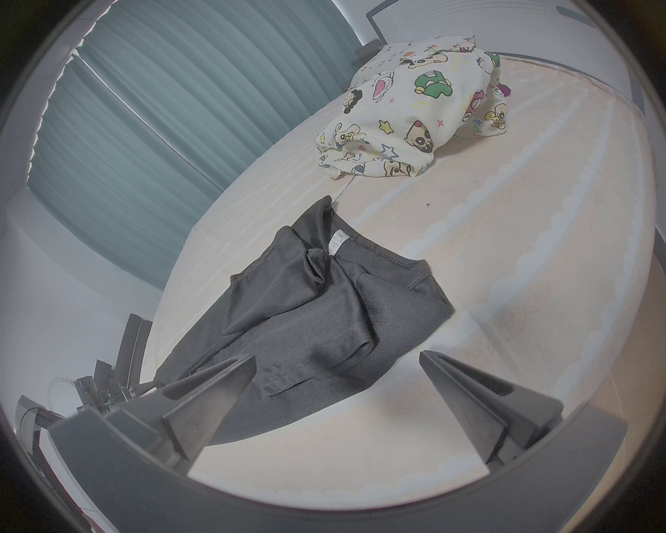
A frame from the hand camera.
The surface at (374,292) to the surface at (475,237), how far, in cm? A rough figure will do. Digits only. 10
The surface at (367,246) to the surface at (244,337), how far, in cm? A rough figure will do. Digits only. 18
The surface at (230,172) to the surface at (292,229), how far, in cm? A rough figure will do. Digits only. 154
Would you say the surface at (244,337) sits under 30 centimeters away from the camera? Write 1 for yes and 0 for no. 1
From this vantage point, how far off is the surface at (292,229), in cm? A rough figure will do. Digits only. 24
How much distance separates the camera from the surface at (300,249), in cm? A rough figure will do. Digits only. 21
